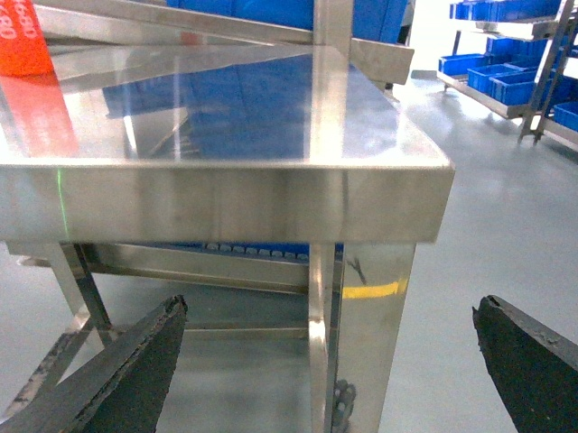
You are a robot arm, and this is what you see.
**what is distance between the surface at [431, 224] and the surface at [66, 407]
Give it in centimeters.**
17.2 cm.

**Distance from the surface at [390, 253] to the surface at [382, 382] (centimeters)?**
10.9 cm.

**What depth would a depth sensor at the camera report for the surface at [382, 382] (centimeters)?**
26.3 cm.

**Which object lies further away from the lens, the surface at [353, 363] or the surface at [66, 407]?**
The surface at [353, 363].

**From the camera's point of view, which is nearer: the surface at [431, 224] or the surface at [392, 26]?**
The surface at [431, 224].

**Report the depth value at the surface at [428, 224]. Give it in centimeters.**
19.0 cm.

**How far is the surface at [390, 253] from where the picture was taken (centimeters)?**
21.5 cm.

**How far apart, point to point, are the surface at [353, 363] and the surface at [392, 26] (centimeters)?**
68.3 cm.

